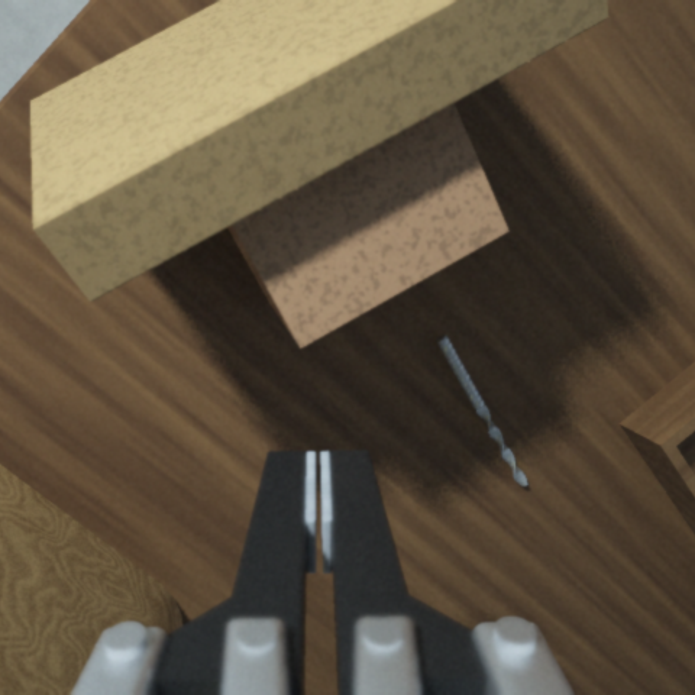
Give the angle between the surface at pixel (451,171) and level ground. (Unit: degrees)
0°.
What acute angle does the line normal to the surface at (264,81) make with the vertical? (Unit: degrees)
66°.
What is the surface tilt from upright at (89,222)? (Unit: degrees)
66°.
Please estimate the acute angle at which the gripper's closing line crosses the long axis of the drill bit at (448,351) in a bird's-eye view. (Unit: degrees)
59°.
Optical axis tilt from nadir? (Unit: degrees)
17°.
